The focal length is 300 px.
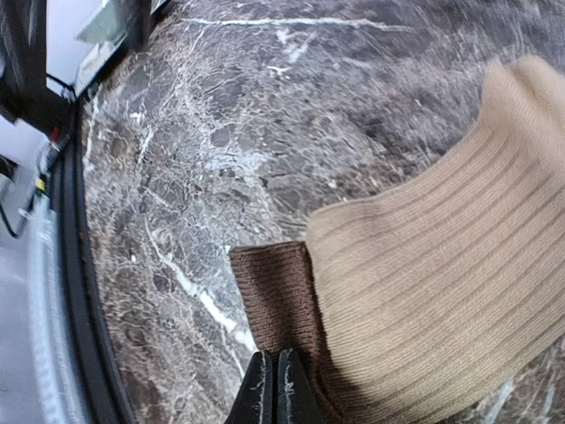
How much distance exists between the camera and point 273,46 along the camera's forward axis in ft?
0.575

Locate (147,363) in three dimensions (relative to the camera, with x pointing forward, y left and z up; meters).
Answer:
(0.131, 0.064, -0.076)

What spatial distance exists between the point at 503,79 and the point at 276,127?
0.345 ft

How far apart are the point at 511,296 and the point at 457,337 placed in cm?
2.1

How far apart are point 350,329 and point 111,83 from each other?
1.273 ft

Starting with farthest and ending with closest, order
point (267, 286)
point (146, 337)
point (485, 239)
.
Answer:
1. point (146, 337)
2. point (267, 286)
3. point (485, 239)

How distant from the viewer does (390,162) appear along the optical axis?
0.358 feet

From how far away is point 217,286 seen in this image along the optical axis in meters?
0.127

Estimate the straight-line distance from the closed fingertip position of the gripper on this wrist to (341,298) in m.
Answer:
0.032

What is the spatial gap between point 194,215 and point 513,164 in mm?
142

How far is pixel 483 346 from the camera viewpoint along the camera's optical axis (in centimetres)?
6.9

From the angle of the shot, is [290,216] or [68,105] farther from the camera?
[68,105]

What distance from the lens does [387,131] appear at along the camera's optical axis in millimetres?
114

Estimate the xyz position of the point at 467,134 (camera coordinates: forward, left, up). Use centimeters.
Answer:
(9.6, -7.3, 2.9)

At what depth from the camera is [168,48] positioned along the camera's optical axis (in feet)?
0.883

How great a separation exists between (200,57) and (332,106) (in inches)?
5.64

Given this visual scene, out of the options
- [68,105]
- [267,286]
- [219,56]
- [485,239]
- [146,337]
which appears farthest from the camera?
[68,105]

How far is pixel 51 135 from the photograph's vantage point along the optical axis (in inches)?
13.83

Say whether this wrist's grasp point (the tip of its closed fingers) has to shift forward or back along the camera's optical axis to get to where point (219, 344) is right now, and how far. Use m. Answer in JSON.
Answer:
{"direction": "forward", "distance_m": 0.022}

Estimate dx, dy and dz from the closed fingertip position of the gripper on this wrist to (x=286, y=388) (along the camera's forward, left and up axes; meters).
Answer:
(-0.022, -0.003, 0.005)

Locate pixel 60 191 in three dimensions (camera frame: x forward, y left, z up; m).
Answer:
(0.277, 0.236, 0.024)

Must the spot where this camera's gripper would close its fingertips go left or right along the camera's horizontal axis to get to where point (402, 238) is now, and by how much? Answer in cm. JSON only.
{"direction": "right", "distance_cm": 4.2}

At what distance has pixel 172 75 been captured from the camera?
0.762ft

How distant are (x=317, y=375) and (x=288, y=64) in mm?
156

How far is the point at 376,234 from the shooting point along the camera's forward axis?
99mm

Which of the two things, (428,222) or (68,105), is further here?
(68,105)

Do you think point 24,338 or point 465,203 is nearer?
point 465,203
